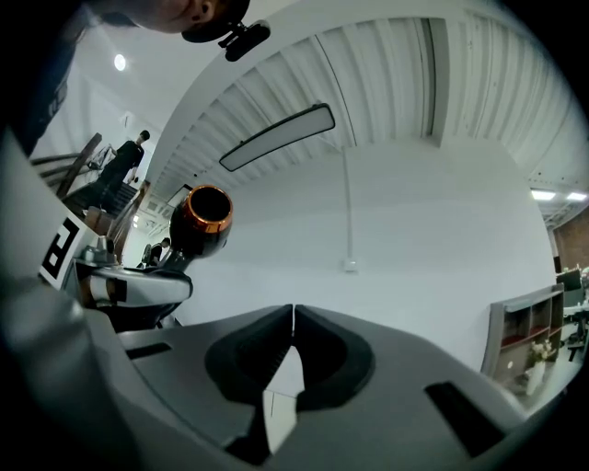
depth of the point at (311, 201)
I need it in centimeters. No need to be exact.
129 centimeters
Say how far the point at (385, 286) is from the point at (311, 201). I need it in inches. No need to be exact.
37 inches
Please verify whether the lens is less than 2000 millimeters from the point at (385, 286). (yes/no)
Yes
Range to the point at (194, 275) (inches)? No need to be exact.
75 inches
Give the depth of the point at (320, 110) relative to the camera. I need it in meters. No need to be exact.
0.73 meters
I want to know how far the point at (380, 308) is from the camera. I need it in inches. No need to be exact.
28 inches
